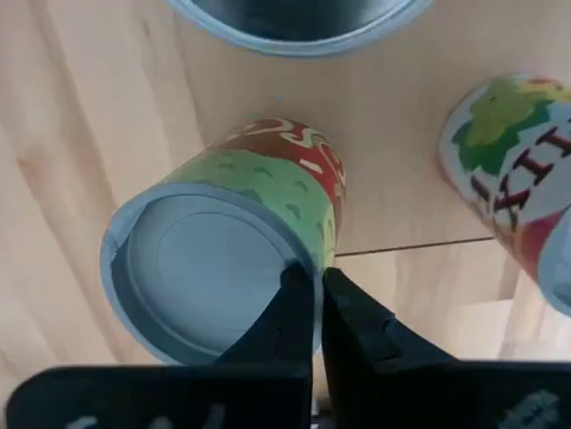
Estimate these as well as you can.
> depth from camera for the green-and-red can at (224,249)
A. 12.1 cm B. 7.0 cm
A
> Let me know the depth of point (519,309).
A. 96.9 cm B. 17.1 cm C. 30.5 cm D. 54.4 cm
C
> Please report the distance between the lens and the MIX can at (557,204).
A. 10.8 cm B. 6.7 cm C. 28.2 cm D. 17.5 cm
A
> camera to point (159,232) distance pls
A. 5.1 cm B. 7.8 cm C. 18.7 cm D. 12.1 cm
D
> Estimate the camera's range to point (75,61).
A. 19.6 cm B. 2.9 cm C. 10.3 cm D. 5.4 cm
A
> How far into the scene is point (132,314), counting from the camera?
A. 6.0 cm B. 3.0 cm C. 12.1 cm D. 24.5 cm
C
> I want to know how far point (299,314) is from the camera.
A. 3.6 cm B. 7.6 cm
B
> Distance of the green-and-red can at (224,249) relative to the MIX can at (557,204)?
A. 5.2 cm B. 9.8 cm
B
